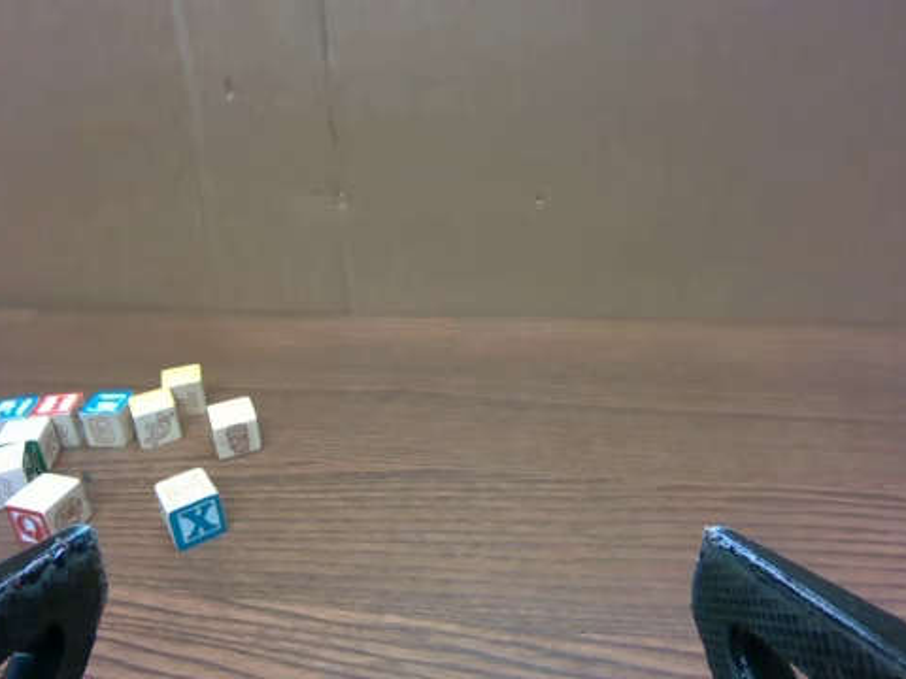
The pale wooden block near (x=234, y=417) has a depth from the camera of 16.9 in.
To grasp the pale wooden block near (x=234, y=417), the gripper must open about 1.2 in.
